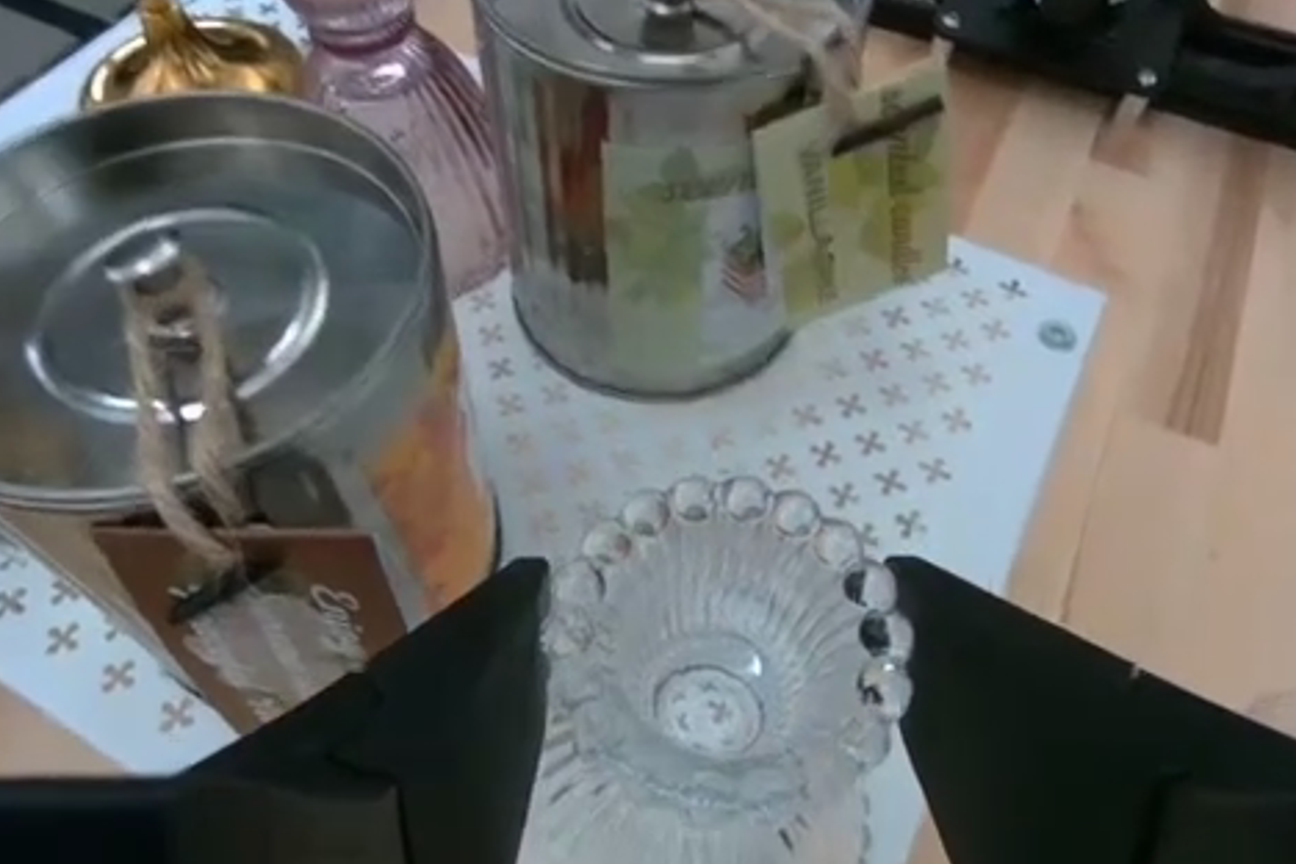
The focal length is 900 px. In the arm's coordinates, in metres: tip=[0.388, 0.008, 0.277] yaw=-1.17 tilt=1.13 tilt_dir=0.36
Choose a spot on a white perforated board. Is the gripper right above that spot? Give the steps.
White perforated board: pixel (967, 400)
Spot straight below the gripper: (723, 605)
Offset right in the image ≈ 0.084 m
Offset up in the image ≈ 0.116 m
Image right, in the arm's axes = (cos(yaw), sin(yaw)) = (cos(-1.17), sin(-1.17)) = (0.390, -0.921)
Image up, in the arm's axes = (-sin(yaw), cos(yaw)) = (0.921, 0.390)
Move = offset right × image right + offset up × image up = 0.084 × (0.390, -0.921) + 0.116 × (0.921, 0.390) = (0.140, -0.032) m
New position = tip + move = (0.388, 0.008) + (0.140, -0.032) = (0.528, -0.024) m
Length of the move = √(0.140² + (-0.032)²) = 0.144 m
Lined up (within 0.02 m)? 0.144 ≥ 0.02, so no
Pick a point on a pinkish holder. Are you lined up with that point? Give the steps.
Pinkish holder: pixel (372, 56)
Spot straight below the gripper: (723, 605)
Offset right in the image ≈ -0.072 m
Offset up in the image ≈ 0.148 m
Image right, in the arm's axes = (cos(yaw), sin(yaw)) = (cos(-1.17), sin(-1.17)) = (0.390, -0.921)
Image up, in the arm's axes = (-sin(yaw), cos(yaw)) = (0.921, 0.390)
Move = offset right × image right + offset up × image up = -0.072 × (0.390, -0.921) + 0.148 × (0.921, 0.390) = (0.108, 0.124) m
New position = tip + move = (0.388, 0.008) + (0.108, 0.124) = (0.496, 0.132) m
Length of the move = √(0.108² + 0.124²) = 0.164 m
Lined up (within 0.02 m)? 0.164 ≥ 0.02, so no
